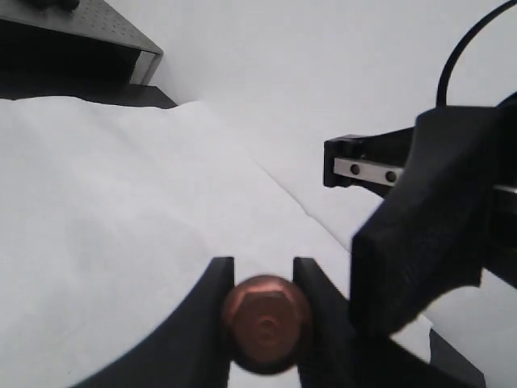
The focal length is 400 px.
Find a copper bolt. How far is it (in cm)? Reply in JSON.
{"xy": [266, 322], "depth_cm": 8.9}
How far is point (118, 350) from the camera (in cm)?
30.5
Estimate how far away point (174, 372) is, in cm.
6.3
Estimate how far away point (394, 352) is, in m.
0.069
